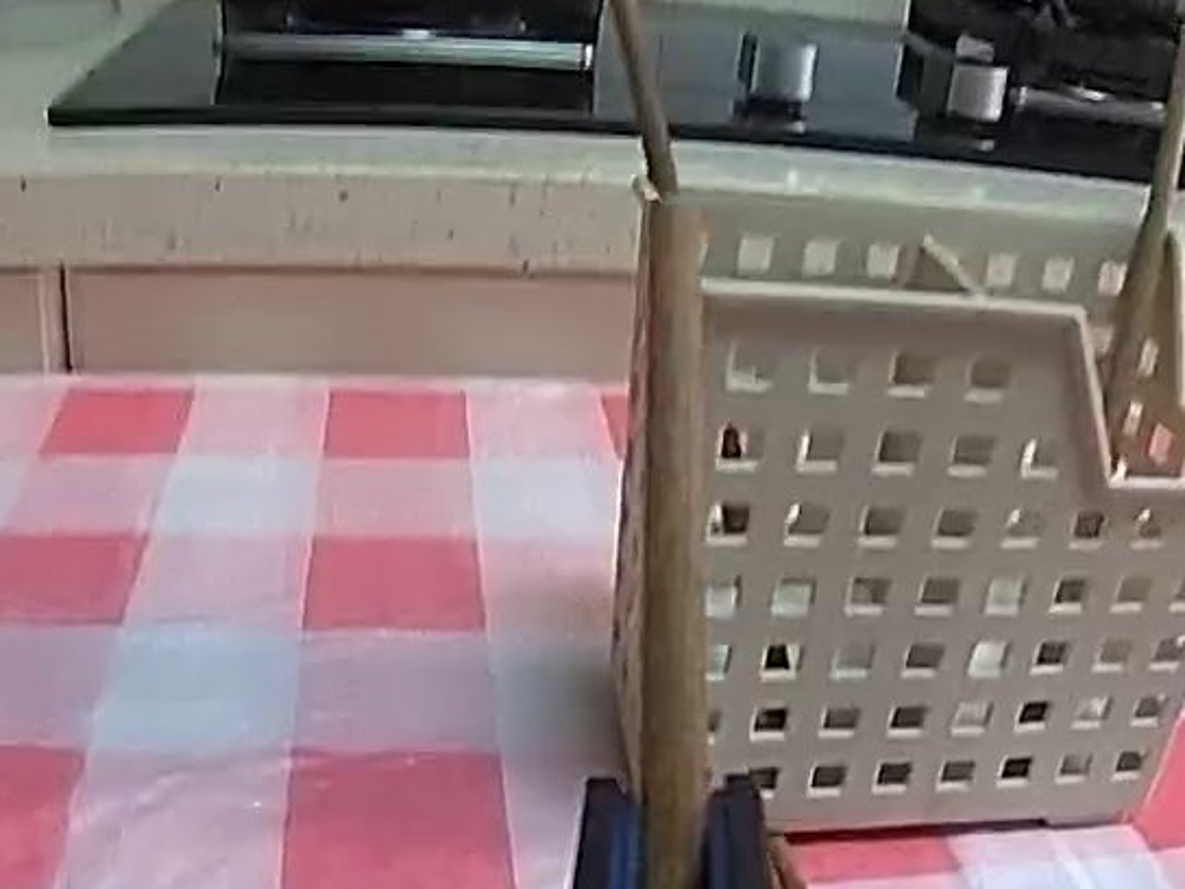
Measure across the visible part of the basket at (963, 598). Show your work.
Real span ≈ 15.8 cm
Opposite edges: (975, 215), (988, 822)
Span in pixels = sqrt((988 - 975)^2 + (822 - 215)^2) = 607 px
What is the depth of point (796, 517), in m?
0.287
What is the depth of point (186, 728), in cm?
34.4
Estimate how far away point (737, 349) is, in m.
0.262
